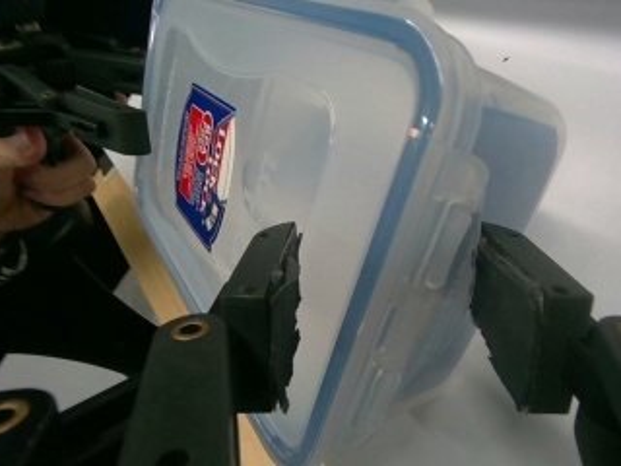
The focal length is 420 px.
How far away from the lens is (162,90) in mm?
232

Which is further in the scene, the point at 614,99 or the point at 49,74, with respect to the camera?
the point at 49,74

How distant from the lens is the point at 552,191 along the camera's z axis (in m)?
0.161

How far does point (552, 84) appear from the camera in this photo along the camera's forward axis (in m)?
0.179

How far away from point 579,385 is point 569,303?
13 millimetres

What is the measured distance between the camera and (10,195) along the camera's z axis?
0.956 feet

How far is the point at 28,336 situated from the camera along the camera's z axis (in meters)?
0.441

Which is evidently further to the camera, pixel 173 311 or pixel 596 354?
pixel 173 311

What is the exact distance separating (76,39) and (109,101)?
0.106 metres

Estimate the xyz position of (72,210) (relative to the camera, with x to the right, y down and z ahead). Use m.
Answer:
(-0.200, -0.019, 0.375)

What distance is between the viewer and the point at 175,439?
0.047m

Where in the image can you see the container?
(326, 146)

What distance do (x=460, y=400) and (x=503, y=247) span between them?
0.297 feet

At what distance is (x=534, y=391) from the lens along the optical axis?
71 mm

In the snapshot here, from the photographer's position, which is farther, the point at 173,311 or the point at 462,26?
the point at 173,311

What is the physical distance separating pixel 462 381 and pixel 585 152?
102mm

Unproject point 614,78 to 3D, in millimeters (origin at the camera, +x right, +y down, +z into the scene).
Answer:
(126, -64, 162)

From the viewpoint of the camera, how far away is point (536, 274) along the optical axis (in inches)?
2.88
